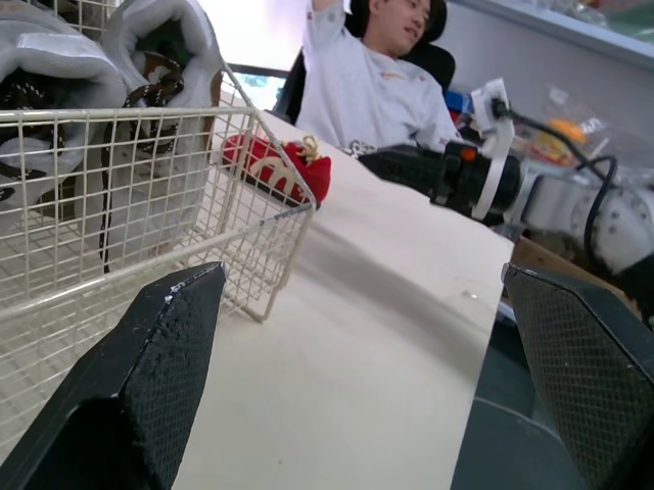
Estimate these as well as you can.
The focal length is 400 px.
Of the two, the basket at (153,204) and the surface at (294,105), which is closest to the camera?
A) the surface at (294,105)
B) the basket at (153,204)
B)
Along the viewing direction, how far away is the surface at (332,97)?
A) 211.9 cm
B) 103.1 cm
B)
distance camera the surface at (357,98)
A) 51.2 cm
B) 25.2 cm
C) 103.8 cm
C)
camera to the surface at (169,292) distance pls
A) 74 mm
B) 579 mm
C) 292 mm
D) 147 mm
A)
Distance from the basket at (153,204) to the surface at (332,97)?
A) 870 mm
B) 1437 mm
A)
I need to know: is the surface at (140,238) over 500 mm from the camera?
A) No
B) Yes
A)
